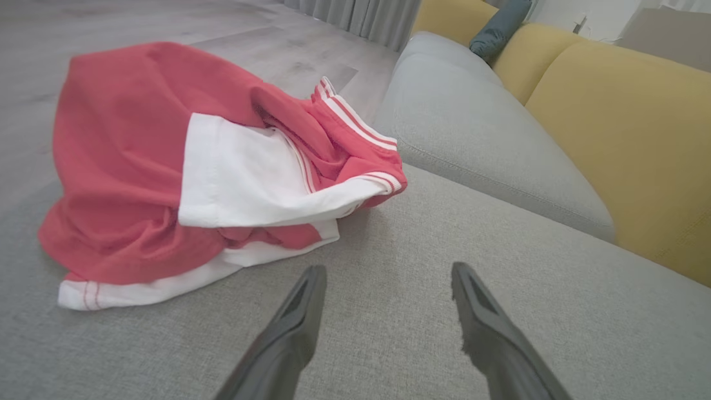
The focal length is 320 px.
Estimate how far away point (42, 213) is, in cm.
20.4
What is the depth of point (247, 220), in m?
0.16
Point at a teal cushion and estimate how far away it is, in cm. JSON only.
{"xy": [488, 42], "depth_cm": 204.4}
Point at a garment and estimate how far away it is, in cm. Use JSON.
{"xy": [216, 168], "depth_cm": 16.7}
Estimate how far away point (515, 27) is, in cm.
198.2
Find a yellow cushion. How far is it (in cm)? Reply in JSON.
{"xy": [677, 137], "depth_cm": 65.1}
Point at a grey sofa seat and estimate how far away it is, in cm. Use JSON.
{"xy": [98, 381], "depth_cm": 14.2}
